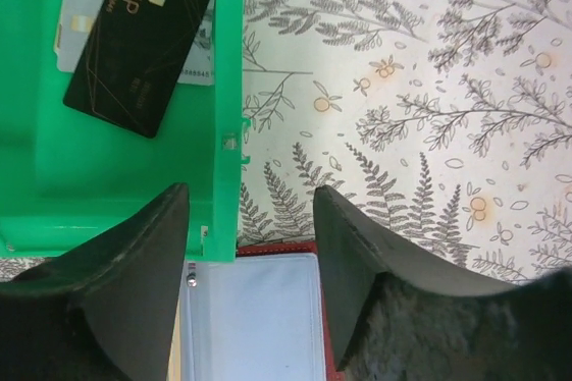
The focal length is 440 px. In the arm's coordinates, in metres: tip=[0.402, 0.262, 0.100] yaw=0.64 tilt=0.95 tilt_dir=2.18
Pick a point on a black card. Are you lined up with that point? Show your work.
Black card: pixel (154, 8)
Where the gripper would land if lowered vertically: (245, 187)
Error right in the image ≈ -0.049 m
Error up in the image ≈ 0.097 m
Image right, in the arm's axes = (cos(yaw), sin(yaw)) = (cos(0.64), sin(0.64)) = (0.802, 0.597)
Image up, in the arm's axes = (-sin(yaw), cos(yaw)) = (-0.597, 0.802)
Move = error right × image right + error up × image up = -0.049 × (0.802, 0.597) + 0.097 × (-0.597, 0.802) = (-0.097, 0.049) m
New position = tip + move = (0.402, 0.262) + (-0.097, 0.049) = (0.305, 0.311) m
Distance to move = √((-0.097)² + 0.049²) = 0.109 m
Lined up (within 0.02 m)? 0.109 ≥ 0.02, so no
